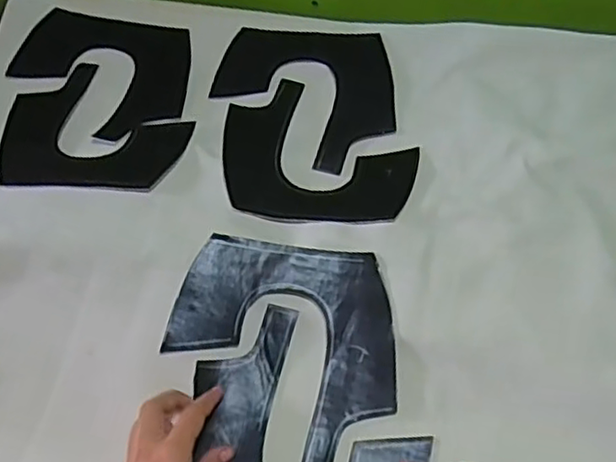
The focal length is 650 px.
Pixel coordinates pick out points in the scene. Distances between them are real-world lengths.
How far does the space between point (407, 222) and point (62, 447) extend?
12.85 inches

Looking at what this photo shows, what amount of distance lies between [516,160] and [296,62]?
0.245 metres

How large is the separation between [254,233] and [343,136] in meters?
0.141

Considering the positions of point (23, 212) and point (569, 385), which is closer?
point (569, 385)

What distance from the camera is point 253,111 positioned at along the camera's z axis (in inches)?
24.90

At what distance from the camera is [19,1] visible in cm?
69.9

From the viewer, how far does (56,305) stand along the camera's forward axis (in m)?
0.532

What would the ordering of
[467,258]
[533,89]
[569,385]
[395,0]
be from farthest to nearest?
[395,0], [533,89], [467,258], [569,385]

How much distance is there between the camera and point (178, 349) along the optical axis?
0.516 m

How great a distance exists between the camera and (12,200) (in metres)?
0.565

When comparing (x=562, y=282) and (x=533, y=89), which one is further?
(x=533, y=89)

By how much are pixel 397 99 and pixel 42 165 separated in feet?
1.120

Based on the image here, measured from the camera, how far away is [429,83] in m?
0.648

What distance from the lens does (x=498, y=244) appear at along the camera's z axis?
54.1 cm

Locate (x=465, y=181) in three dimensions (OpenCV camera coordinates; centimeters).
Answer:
(13.9, -4.4, 57.6)

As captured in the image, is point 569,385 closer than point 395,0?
Yes

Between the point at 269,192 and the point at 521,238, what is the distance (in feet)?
0.714

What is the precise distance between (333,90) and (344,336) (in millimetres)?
261

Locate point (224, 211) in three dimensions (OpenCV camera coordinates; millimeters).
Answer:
(-72, -17, 555)

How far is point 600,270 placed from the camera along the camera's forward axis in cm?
52.4

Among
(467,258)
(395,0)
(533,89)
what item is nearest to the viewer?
(467,258)

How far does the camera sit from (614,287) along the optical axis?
0.518 metres

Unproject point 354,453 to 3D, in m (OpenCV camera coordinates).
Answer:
(0.035, 0.168, 0.491)
